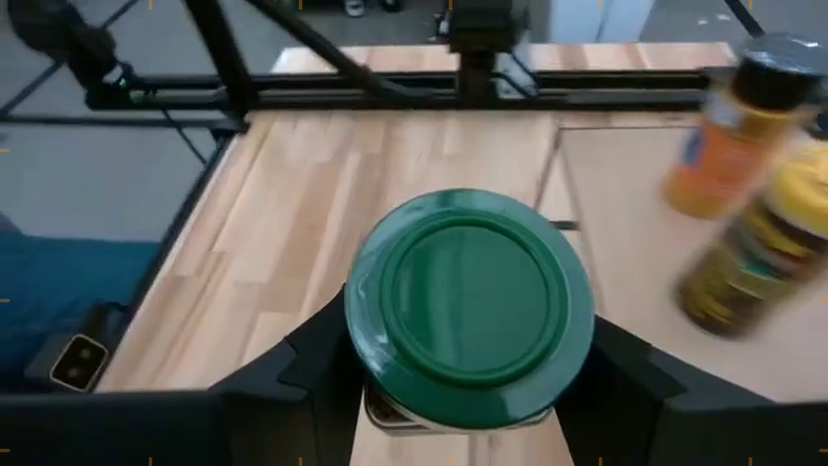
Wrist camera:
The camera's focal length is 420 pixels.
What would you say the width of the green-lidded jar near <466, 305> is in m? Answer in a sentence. That'd be about 0.043 m.
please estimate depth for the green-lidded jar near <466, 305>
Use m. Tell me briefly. 0.072 m.
